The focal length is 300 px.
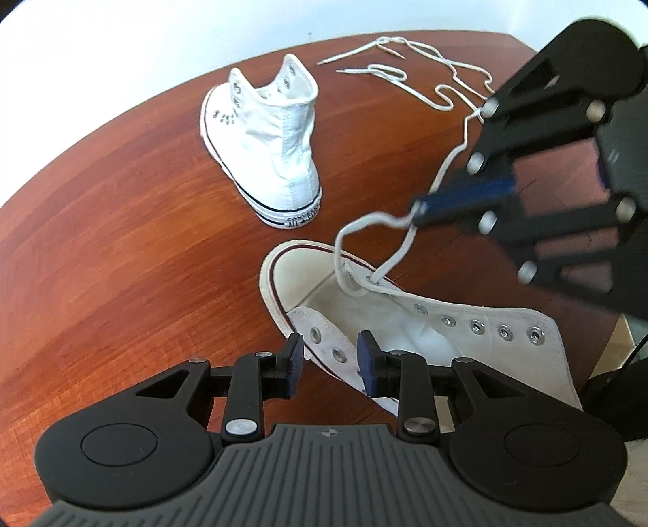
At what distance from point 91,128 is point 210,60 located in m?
0.250

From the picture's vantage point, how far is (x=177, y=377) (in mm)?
80

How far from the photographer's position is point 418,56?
484 millimetres

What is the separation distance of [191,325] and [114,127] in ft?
1.256

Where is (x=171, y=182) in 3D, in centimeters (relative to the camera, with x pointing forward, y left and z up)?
(30.1, 18.4, 9.2)

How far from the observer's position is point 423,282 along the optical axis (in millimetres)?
262

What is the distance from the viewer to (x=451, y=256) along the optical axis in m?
0.275

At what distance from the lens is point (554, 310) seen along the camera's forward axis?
0.833ft

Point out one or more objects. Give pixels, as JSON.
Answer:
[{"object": "white lace", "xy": [364, 243]}, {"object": "white high-top shoe", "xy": [478, 344]}]

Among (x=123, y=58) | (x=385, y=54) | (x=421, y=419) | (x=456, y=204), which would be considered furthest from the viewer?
(x=385, y=54)

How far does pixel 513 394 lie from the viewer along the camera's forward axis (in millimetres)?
70

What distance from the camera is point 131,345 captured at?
0.217 metres

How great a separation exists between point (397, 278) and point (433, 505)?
0.231 metres

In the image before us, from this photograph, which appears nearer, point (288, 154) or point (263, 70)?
point (288, 154)

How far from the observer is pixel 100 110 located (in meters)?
0.354

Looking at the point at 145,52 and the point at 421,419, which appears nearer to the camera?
the point at 421,419

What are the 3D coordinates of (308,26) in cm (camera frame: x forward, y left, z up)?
(46.0, 4.8, 46.6)

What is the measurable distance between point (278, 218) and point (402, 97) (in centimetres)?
29.5
